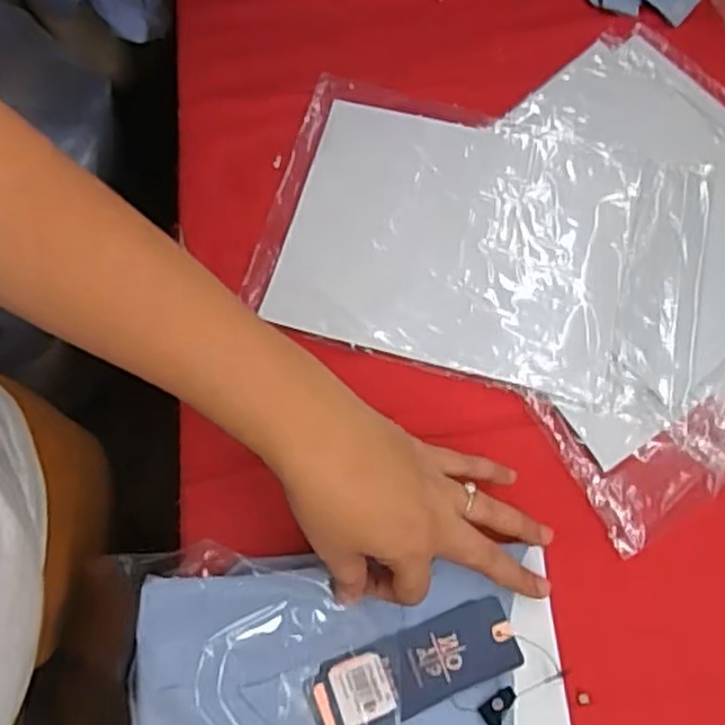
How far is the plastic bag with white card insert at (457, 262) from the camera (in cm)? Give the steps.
Opposite edges: (298, 197), (699, 313)
Actual size: about 32.2 cm
Size in the image = sqrt((699 - 298)^2 + (313 - 197)^2) = 417 px
Focal length: about 750 px
Depth = focal length * actual size / size in the image = 750 * 32.2 / 417 = 57.9 cm
